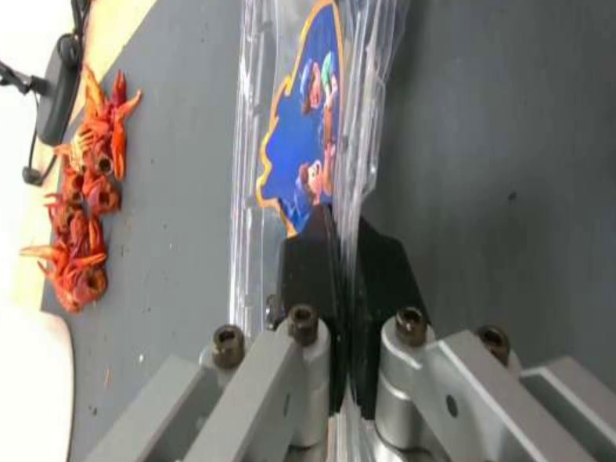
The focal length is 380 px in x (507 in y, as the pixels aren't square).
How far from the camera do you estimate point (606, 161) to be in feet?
0.374

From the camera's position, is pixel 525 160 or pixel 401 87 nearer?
pixel 525 160

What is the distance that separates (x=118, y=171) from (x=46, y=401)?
0.182 metres

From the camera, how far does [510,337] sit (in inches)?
4.95

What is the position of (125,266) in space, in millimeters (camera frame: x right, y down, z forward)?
(-169, 25, 350)

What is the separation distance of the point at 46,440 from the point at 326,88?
39.0cm

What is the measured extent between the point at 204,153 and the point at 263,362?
0.734 ft

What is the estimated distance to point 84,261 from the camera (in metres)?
0.374

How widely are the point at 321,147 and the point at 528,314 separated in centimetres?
8.0

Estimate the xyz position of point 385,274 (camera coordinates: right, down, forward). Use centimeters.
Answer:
(2.1, 0.9, 10.6)

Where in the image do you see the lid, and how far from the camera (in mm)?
(305, 119), 145 mm

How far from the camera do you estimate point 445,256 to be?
0.473ft

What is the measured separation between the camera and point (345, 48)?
0.136 metres

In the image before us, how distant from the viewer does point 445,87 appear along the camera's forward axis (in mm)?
154

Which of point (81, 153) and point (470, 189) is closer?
point (470, 189)

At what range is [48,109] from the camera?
60.5 cm

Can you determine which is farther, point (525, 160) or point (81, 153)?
point (81, 153)

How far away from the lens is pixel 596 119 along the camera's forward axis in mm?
117
